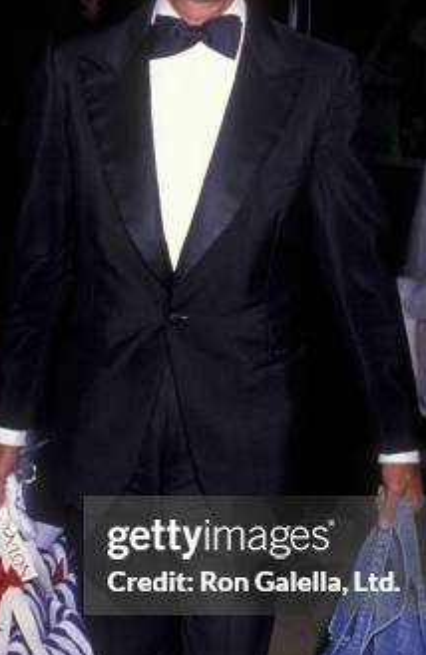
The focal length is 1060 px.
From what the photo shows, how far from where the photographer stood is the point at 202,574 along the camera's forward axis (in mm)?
1654

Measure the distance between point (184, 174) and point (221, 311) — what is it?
210 mm

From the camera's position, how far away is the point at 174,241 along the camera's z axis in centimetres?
157

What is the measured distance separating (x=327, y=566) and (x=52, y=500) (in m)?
1.73

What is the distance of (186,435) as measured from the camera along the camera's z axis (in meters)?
1.61

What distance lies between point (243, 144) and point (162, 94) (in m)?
0.16

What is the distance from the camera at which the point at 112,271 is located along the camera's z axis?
1567mm

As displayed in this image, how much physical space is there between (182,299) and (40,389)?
0.31m

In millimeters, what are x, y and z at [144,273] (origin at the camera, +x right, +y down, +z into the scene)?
(-100, -78, 1551)

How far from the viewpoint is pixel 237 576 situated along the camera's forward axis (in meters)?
1.65

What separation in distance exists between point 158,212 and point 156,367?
0.23 meters

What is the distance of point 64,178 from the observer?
160cm

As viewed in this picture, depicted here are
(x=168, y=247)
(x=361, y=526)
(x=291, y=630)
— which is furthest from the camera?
(x=361, y=526)

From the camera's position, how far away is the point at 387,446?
1675 millimetres

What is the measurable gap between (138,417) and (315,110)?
20.6 inches

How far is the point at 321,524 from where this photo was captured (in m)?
3.53

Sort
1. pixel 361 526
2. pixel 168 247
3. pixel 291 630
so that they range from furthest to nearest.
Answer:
pixel 361 526 → pixel 291 630 → pixel 168 247

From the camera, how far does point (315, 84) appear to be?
1567 millimetres

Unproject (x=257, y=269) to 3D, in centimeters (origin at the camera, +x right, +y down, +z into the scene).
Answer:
(7, -9, 157)

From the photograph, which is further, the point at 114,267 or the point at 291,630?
the point at 291,630

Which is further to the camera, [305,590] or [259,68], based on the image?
[305,590]

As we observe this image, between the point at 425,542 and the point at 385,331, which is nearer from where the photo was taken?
the point at 385,331

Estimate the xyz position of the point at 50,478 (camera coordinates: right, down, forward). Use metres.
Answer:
(-0.26, 0.25, 1.72)
